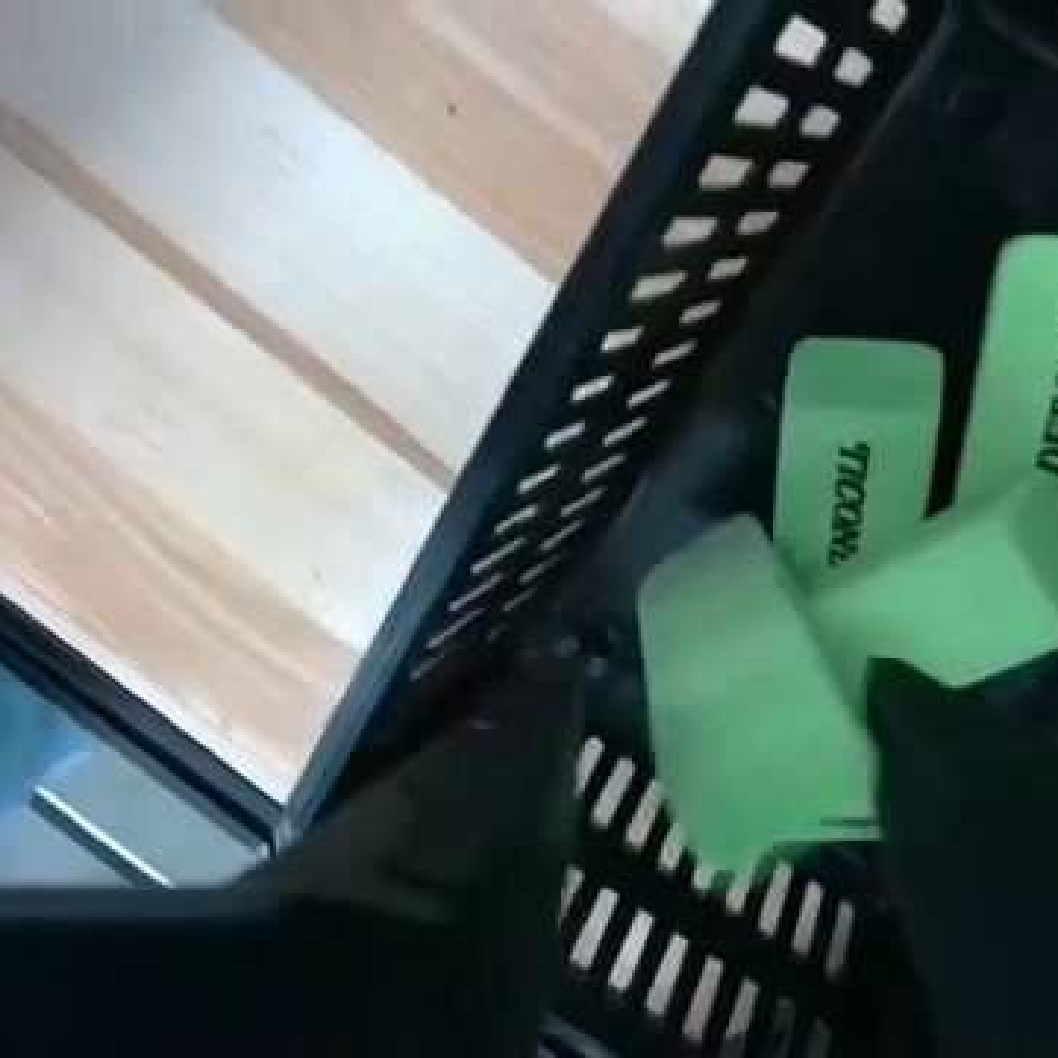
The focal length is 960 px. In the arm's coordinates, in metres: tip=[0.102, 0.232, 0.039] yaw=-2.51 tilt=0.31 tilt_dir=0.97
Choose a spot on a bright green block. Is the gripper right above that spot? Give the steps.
Bright green block: at (747, 692)
Going straight down, the gripper lands at: (750, 621)
Gap right in the image ≈ 0.001 m
Gap up in the image ≈ -0.007 m
Image right, in the arm's axes = (cos(yaw), sin(yaw)) = (cos(-2.51), sin(-2.51)) = (-0.807, -0.590)
Image up, in the arm's axes = (-sin(yaw), cos(yaw)) = (0.590, -0.807)
Move = gap right * image right + gap up * image up = 0.001 * (-0.807, -0.590) + (-0.007) * (0.590, -0.807) = (-0.005, 0.005) m
New position = tip + move = (0.102, 0.232) + (-0.005, 0.005) = (0.097, 0.237) m
Distance to move = sqrt((-0.005)^2 + 0.005^2) = 0.007 m
Lined up (within 0.02 m)? 0.007 < 0.02, so yes
